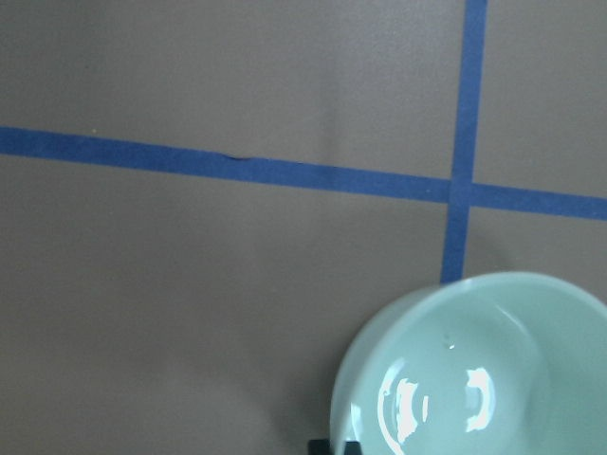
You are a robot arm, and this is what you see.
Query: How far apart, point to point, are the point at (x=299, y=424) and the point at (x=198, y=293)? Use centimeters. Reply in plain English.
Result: roughly 6.7 cm
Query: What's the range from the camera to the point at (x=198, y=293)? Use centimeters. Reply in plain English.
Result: Looks like 17.0 cm.
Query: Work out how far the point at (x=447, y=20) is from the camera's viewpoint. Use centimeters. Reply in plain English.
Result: Depth: 18.2 cm.
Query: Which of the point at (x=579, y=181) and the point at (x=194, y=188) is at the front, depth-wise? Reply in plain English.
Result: Closer: the point at (x=194, y=188)
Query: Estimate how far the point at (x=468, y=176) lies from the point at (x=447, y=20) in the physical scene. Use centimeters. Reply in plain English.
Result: Roughly 6.5 cm.
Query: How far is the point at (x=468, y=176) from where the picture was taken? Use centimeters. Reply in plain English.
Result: Roughly 18.5 cm.
